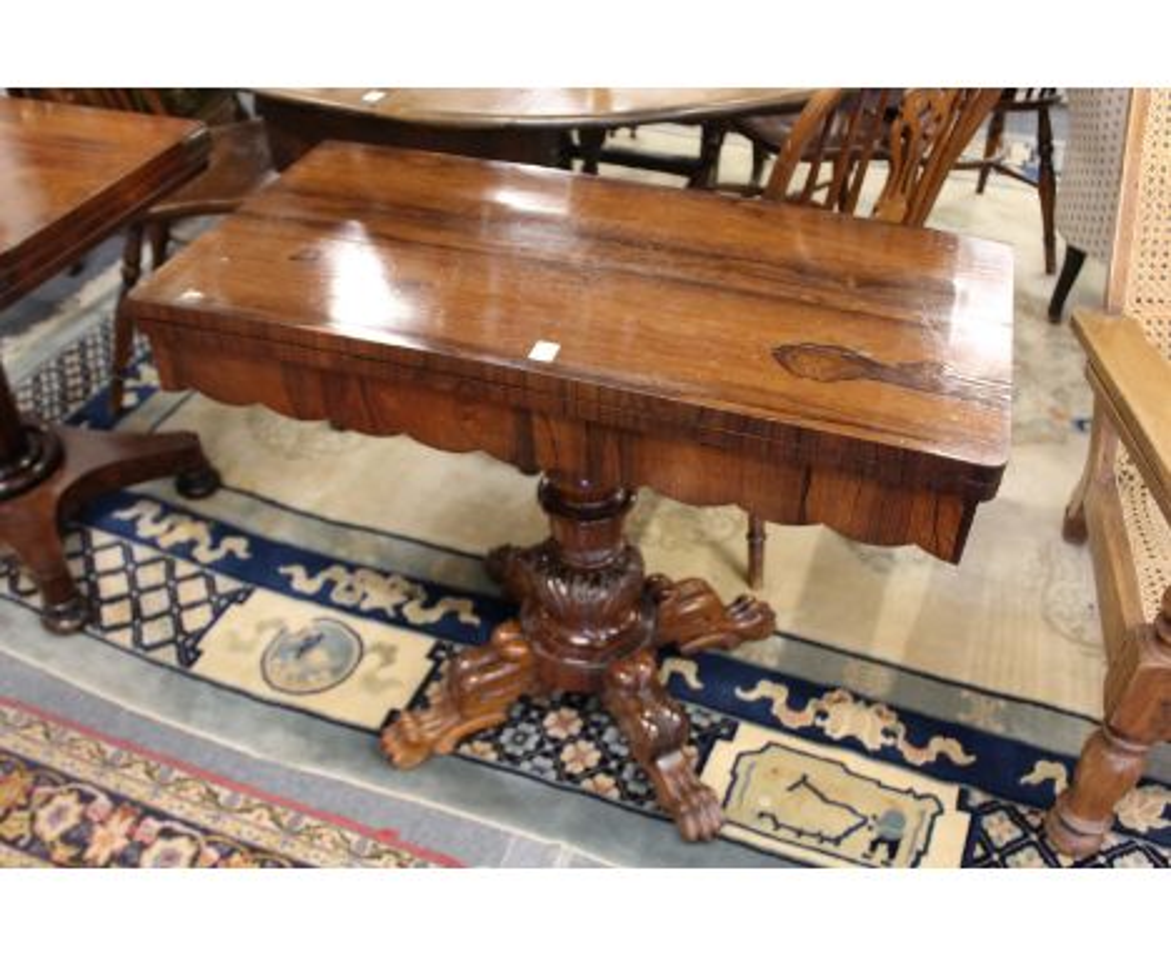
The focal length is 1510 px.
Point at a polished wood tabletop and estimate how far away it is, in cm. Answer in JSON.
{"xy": [609, 391], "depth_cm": 140.0}
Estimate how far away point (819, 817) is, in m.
1.77
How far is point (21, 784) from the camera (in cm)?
180.7
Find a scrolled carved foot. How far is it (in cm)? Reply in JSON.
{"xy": [661, 744], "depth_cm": 176.8}
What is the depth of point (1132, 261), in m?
1.82
